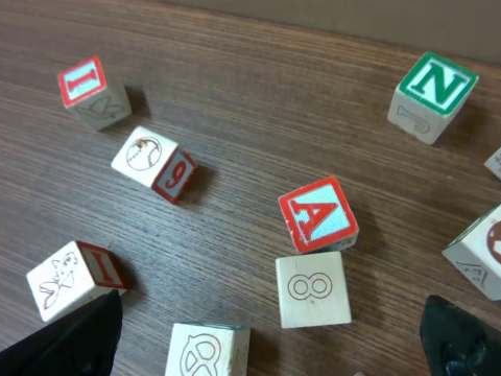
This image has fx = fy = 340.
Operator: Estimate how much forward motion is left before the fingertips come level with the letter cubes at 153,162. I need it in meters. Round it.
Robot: 0.10 m
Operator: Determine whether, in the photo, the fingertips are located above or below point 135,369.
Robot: above
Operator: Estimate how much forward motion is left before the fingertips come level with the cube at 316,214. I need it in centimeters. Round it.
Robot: 6 cm
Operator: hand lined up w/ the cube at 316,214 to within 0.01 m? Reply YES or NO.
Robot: NO
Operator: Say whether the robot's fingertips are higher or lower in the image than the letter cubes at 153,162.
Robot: lower
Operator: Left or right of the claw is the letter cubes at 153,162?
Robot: left
